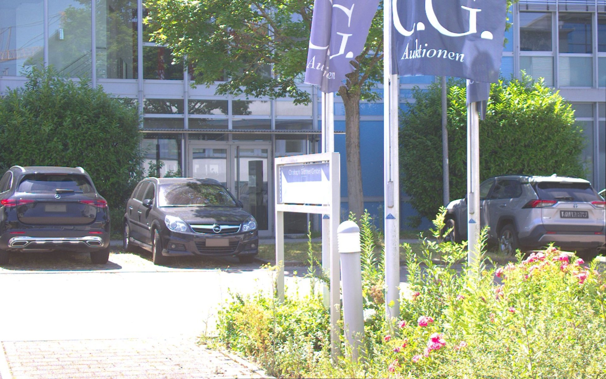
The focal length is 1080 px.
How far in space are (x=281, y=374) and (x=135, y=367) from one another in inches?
48.4

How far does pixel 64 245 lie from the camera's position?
17413 mm

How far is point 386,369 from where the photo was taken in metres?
6.87

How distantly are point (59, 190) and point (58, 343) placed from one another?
24.8 ft

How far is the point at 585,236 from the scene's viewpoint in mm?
20071

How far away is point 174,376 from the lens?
8.29 metres

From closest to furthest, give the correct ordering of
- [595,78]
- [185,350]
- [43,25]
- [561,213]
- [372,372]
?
[372,372] < [185,350] < [561,213] < [43,25] < [595,78]

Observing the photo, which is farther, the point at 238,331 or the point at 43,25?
the point at 43,25

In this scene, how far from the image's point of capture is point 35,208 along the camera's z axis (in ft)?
56.6

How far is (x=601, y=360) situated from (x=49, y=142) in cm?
1947

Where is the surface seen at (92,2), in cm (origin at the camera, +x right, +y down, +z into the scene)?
(-563, -492, 2922)

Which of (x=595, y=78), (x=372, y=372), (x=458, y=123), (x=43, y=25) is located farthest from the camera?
(x=595, y=78)

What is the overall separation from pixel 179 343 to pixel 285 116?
1942cm

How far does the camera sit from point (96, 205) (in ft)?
57.4

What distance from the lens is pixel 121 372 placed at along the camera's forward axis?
27.6 feet

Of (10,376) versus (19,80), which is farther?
(19,80)

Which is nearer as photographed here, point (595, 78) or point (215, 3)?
point (215, 3)

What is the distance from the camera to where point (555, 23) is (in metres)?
37.0

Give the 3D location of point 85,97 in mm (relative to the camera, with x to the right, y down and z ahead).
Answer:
(-4773, -1934, 23892)

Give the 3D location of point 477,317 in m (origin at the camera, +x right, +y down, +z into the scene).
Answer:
(1.06, 0.79, 6.50)

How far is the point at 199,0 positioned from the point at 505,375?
15.8 m

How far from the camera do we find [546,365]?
4.98 meters

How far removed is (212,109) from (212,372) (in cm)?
2254
